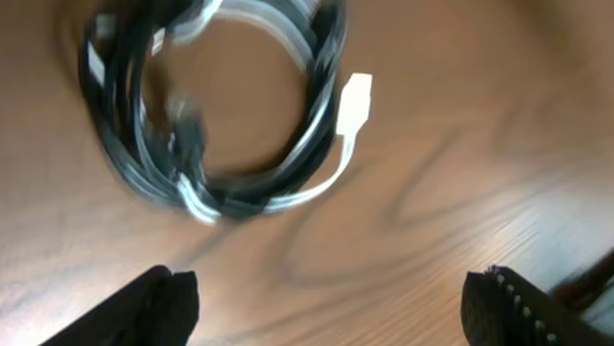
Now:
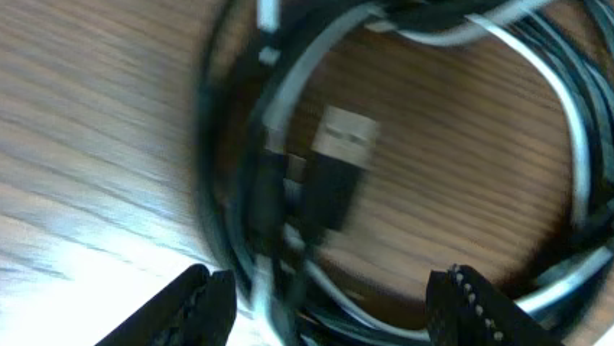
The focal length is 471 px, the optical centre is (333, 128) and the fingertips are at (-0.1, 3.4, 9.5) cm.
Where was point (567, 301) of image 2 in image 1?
[321, 126]
